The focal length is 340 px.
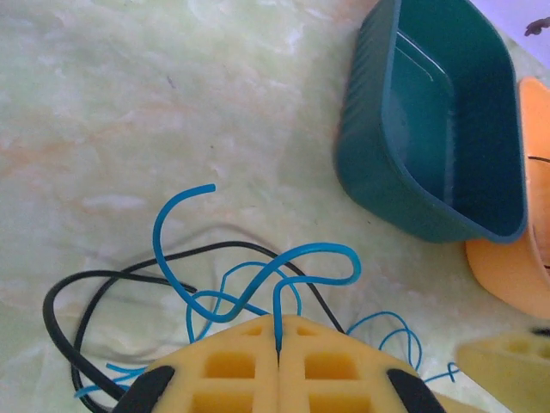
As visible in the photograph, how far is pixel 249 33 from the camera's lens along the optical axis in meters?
0.263

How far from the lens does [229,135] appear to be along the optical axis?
0.229 m

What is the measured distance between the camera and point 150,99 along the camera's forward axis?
0.208 m

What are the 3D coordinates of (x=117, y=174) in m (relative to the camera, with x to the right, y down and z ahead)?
(-0.087, -0.018, 0.186)

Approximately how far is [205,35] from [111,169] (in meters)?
0.123

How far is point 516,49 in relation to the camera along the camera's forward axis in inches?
21.20

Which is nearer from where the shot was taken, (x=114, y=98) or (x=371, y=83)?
(x=114, y=98)

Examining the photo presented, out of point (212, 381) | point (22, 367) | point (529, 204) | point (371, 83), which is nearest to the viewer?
point (212, 381)

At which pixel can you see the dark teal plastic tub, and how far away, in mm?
(378, 155), 216 mm

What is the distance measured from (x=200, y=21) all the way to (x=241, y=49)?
0.034 m

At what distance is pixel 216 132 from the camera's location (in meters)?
0.224

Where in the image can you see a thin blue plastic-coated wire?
(314, 249)

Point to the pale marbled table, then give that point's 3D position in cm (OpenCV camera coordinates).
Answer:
(130, 86), at (-8.8, -7.2, 20.3)

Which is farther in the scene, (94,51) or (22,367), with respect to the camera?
(94,51)

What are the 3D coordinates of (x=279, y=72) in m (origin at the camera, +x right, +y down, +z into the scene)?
(0.004, -0.106, 0.267)

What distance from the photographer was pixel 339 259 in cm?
24.7

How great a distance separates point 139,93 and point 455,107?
329mm

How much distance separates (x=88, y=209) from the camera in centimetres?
17.4

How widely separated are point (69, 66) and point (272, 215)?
14.8 centimetres

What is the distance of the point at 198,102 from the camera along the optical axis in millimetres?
224
